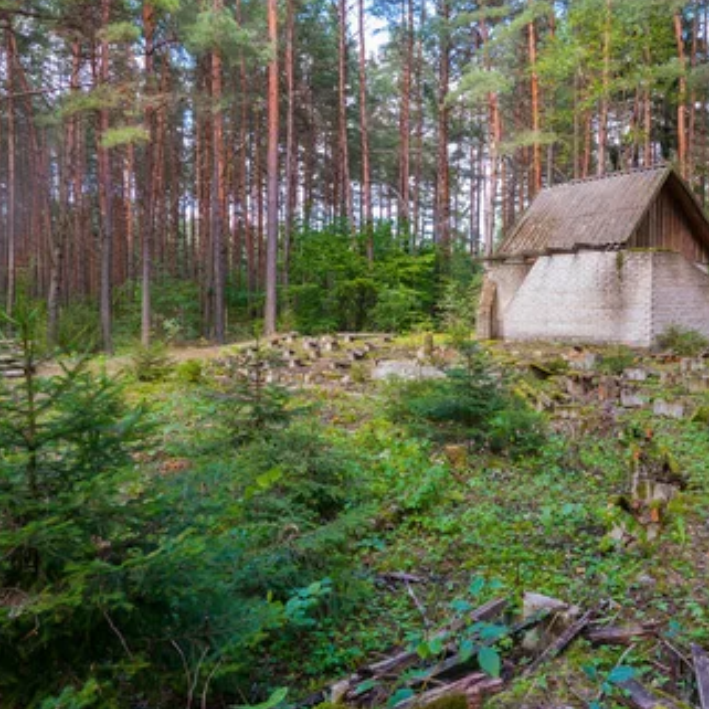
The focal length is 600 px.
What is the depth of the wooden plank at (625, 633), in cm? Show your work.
Opposite edges: (583, 635), (658, 634)
True size ≈ 37.7 cm
Apparent size = √((658 - 583)² + (635 - 634)²) = 75 px
Distance = focal length × true size / apparent size = 600 × 37.7 / 75 = 301.6 cm
